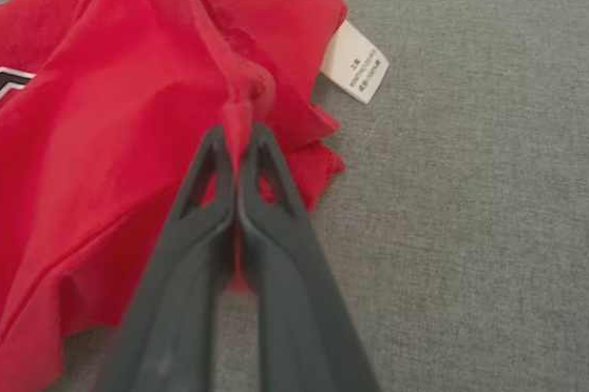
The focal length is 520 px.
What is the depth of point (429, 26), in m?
0.253
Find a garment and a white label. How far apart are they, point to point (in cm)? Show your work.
Garment: pixel (24, 180), depth ≈ 17.1 cm
White label: pixel (355, 63), depth ≈ 22.6 cm
Offset across the image ≈ 12.8 cm
Depth offset = 22.6 − 17.1 = 5.5 cm
Distance = √(offset across the image² + depth offset²) = √(12.8² + 5.5²) = 13.9 cm
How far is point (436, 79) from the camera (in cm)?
22.9
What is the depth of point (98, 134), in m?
0.160
